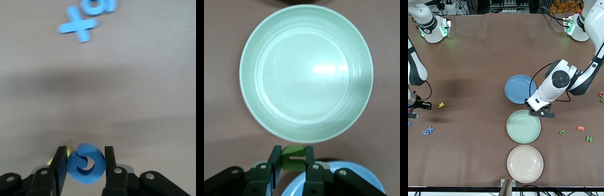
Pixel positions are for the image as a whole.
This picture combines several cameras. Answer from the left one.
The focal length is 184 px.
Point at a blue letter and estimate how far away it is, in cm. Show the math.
Pixel: (85, 164)
Endpoints: (73, 178), (100, 150)
Size in pixels = √((100 - 73)² + (178 - 150)²) = 39 px
Actual size ≈ 3.3 cm
Depth = focal length × actual size / size in pixels = 184 × 3.3 / 39 = 15.6 cm
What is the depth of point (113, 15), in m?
0.195
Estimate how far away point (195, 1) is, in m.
0.187
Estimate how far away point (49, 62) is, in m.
0.208
